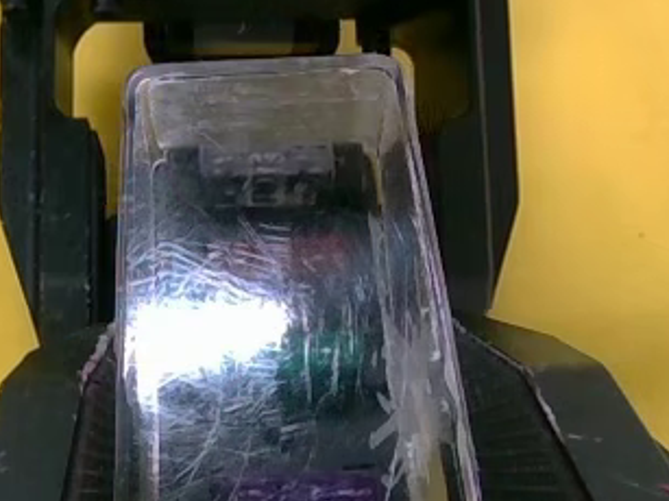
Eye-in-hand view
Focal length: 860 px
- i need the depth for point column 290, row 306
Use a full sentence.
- Point column 290, row 306 lies at roughly 0.102 m from the camera.
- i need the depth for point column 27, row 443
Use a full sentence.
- Point column 27, row 443 lies at roughly 0.068 m from the camera.
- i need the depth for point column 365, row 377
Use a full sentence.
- Point column 365, row 377 lies at roughly 0.098 m from the camera.
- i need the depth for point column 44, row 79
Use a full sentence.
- Point column 44, row 79 lies at roughly 0.117 m from the camera.
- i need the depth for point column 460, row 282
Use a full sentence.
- Point column 460, row 282 lies at roughly 0.126 m from the camera.
